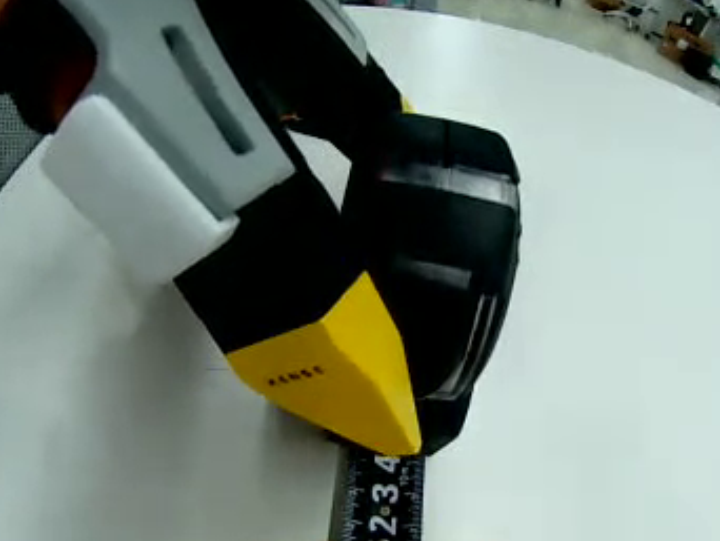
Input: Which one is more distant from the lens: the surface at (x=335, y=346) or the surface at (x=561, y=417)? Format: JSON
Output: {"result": "surface at (x=561, y=417)"}
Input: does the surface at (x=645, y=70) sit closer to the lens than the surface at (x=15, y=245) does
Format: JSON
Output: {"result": false}
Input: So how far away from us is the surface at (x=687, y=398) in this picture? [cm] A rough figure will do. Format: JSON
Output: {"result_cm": 16}
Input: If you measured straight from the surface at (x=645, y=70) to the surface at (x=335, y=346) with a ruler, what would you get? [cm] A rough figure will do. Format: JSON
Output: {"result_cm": 364}
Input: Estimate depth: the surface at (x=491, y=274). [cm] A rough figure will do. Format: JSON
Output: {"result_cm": 9}
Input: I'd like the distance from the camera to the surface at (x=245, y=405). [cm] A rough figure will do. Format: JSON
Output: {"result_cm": 15}
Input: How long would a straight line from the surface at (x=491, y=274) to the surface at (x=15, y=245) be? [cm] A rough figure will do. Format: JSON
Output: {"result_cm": 24}
